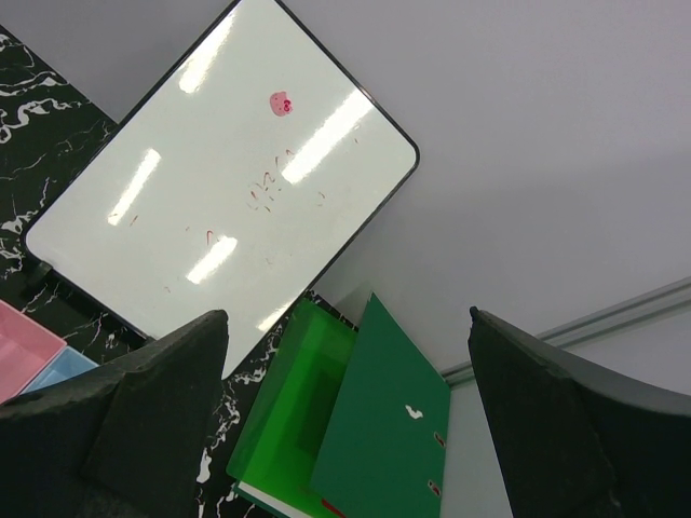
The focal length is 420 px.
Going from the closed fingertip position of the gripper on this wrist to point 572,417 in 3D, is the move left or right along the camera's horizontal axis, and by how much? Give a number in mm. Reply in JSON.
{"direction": "right", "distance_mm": 44}

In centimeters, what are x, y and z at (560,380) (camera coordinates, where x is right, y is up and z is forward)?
(4.2, -2.3, 8.4)

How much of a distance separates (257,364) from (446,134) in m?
0.424

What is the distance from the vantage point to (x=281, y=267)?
21.58 inches

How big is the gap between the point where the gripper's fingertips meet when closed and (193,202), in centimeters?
41.9

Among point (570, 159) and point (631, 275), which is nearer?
point (570, 159)

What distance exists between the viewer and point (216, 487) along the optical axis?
0.518 metres

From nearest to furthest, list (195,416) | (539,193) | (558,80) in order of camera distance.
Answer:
(195,416) < (558,80) < (539,193)

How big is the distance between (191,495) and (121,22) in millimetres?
649

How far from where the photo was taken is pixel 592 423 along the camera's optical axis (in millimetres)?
72

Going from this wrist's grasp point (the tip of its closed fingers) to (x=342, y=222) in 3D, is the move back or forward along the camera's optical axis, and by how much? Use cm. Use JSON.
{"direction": "forward", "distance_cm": 40.8}

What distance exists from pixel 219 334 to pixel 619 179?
55.3 cm

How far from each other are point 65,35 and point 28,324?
0.438m

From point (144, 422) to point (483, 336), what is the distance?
97mm

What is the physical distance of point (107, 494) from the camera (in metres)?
0.078

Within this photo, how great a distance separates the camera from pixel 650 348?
0.566 meters

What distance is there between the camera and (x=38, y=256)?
1.576 ft

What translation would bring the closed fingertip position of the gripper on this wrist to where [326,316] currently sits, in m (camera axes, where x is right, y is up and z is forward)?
(-0.040, -0.076, 0.615)

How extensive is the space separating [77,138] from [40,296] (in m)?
0.254

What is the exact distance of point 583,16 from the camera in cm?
43.8

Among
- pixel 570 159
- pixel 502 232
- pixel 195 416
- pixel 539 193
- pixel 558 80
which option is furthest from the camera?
pixel 502 232

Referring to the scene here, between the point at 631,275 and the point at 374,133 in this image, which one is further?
the point at 631,275

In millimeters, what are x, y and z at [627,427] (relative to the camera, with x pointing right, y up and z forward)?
(42, -25, 63)

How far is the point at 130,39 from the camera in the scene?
576 mm

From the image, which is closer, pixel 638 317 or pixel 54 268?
pixel 54 268

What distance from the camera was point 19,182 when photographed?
52.8 cm

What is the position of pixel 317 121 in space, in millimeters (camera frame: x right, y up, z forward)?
(-40, 179, 530)
